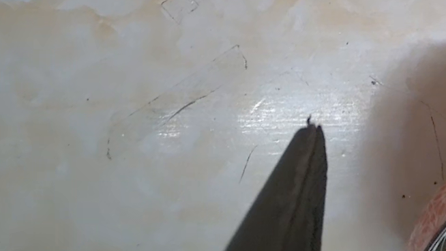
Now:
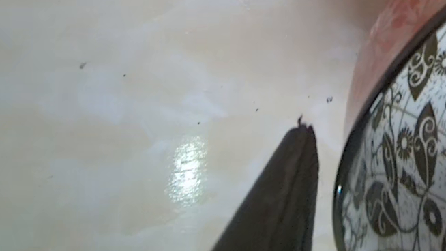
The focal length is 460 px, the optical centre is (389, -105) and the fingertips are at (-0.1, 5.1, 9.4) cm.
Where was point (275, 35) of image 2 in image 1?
[349, 242]
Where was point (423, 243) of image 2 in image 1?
out of view
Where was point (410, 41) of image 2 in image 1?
[431, 242]
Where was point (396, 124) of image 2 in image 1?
out of view
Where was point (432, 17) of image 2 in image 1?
[442, 227]
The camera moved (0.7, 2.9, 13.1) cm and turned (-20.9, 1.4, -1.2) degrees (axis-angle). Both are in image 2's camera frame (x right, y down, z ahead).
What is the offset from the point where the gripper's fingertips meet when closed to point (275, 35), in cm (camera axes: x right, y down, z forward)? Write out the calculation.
Match in image 1: (349, 242)
Lens distortion: small
Without the rotation = (349, 242) rotated by (20.9, -1.4, 1.2) degrees = (341, 28)
Shift in x = 341 - 275 = 66 px
Pixels from centre = 341 - 389 = -48 px
Depth = (focal length * move right - pixels from centre * move ahead) / shift = (460 * 0.7 - (-48) * 13.1) / 66 = (322 - (-628.8)) / 66 = 950.8 / 66 = 14.4 cm
Right of the camera: about -3.6 cm
Down from the camera: about 4.1 cm
From the fingertips = (right, down, depth) - fingertips = (-3.6, 4.1, 14.4) - (-0.1, 5.1, 9.4) = (-3.5, -1.0, 5.0) cm
Between the fingers? no
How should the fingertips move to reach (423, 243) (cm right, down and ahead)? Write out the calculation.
Match in image 1: out of view, so can't triangulate
Estimated depth: about 11.7 cm
Right of the camera: about 0.9 cm
Down from the camera: about 8.3 cm
From the fingertips = (right, down, depth) - fingertips = (0.9, 8.3, 11.7) - (-0.1, 5.1, 9.4) = (1.0, 3.2, 2.3) cm
Between the fingers? no
